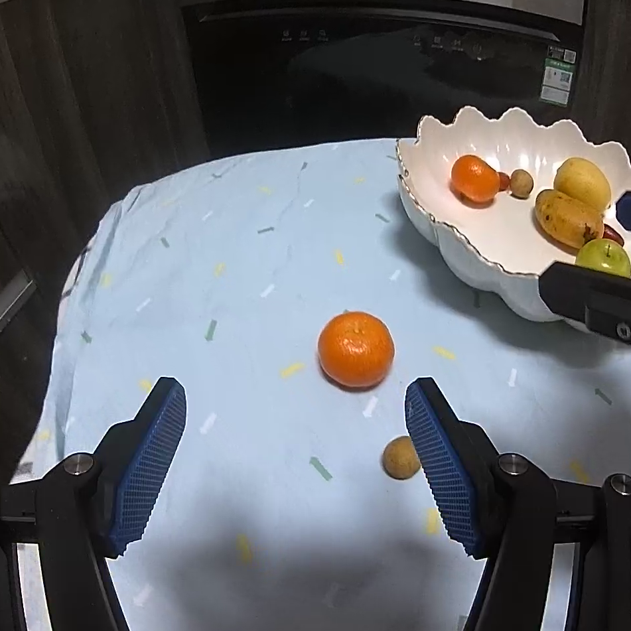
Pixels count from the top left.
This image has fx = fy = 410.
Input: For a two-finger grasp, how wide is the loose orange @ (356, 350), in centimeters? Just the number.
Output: 4.5
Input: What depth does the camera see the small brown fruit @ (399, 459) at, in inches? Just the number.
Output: 7.4
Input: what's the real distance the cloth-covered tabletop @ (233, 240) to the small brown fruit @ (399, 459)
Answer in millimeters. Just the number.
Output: 224
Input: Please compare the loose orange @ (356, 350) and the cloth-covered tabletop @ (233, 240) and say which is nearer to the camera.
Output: loose orange
